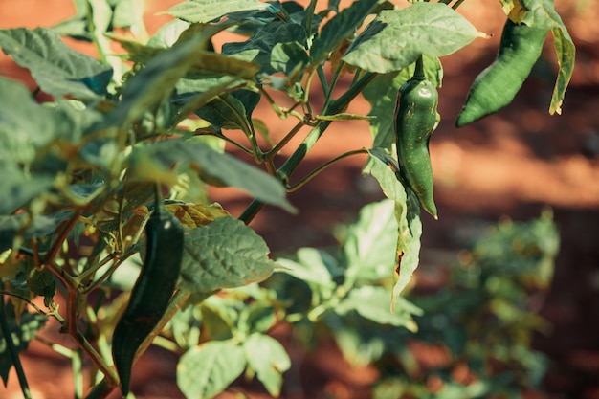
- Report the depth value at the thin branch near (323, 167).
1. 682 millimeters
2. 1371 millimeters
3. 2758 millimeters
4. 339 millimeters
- 1
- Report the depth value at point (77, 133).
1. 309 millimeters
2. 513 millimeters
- 2
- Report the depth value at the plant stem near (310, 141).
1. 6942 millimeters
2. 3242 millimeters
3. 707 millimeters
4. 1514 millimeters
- 3
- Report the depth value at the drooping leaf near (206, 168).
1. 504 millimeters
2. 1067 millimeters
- 1
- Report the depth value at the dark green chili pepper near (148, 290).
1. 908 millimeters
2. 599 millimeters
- 2
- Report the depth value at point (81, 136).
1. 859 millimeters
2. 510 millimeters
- 2
